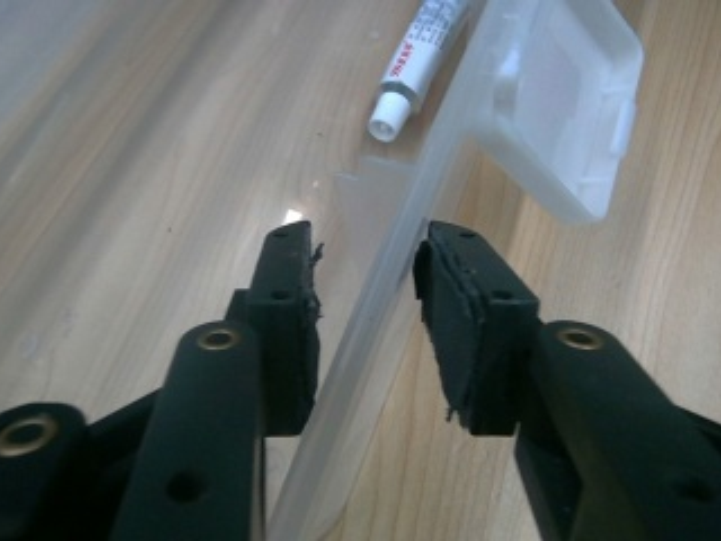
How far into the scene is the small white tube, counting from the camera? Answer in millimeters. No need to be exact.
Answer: As far as I can tell, the small white tube is 211 millimeters from the camera.
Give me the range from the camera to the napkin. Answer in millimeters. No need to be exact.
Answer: No napkin in view, so I can't say.
